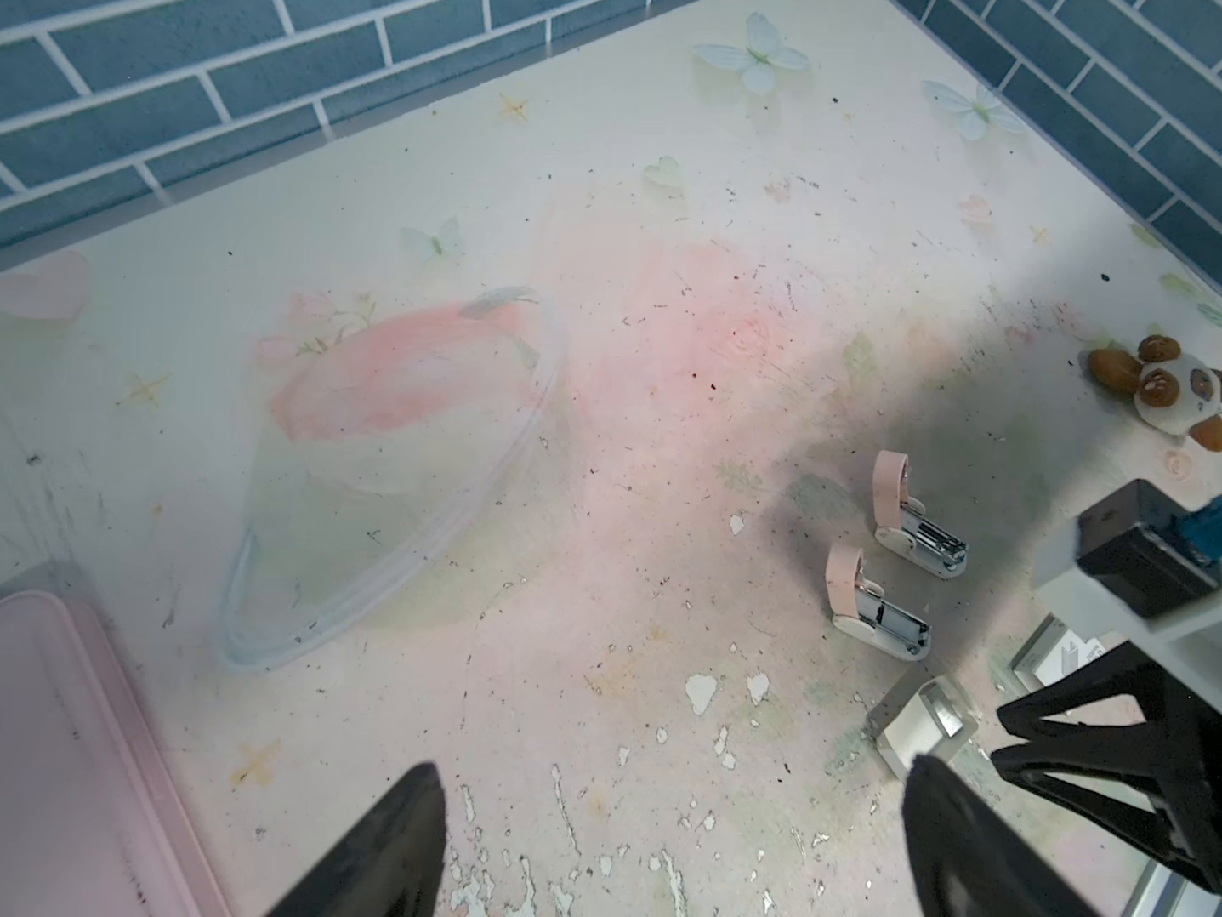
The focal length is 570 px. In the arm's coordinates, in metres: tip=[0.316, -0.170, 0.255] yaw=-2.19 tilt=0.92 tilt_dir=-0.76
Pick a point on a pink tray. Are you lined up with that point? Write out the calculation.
Pink tray: at (32, 816)
Going straight down, the gripper lands at: (584, 756)
Error right in the picture ≈ -0.236 m
Error up in the picture ≈ -0.019 m
Picture right, in the arm's axes = (cos(yaw), sin(yaw)) = (cos(-2.19), sin(-2.19)) = (-0.580, -0.814)
Picture up, in the arm's axes = (-sin(yaw), cos(yaw)) = (0.814, -0.580)
Move = error right × picture right + error up × picture up = -0.236 × (-0.580, -0.814) + (-0.019) × (0.814, -0.580) = (0.121, 0.203) m
Goal = tip + move = (0.316, -0.170) + (0.121, 0.203) = (0.437, 0.033) m
Length of the move = √(0.121² + 0.203²) = 0.236 m
Lined up (within 0.02 m)? 0.236 ≥ 0.02, so no
